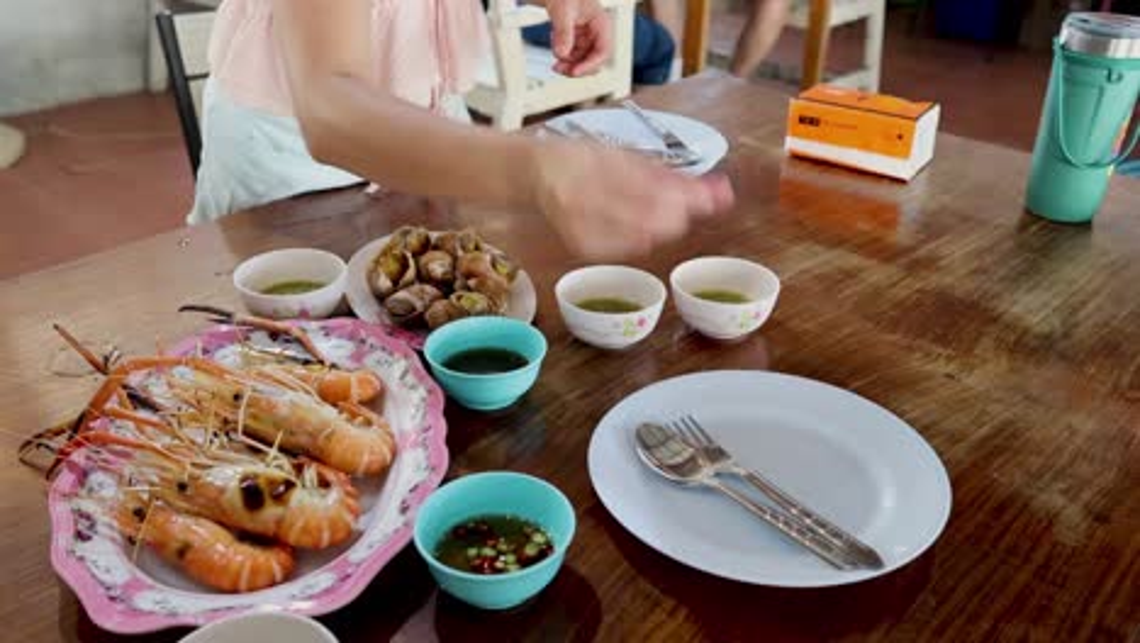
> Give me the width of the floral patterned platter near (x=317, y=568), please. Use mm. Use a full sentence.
The true width of the floral patterned platter near (x=317, y=568) is 244 millimeters.
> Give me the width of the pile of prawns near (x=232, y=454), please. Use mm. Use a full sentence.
The true width of the pile of prawns near (x=232, y=454) is 240 millimeters.
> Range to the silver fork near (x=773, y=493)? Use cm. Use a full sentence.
The camera is separated from the silver fork near (x=773, y=493) by 96.1 centimeters.
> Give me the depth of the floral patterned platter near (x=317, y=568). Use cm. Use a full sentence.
In camera coordinates, the floral patterned platter near (x=317, y=568) has a depth of 89.1 centimeters.
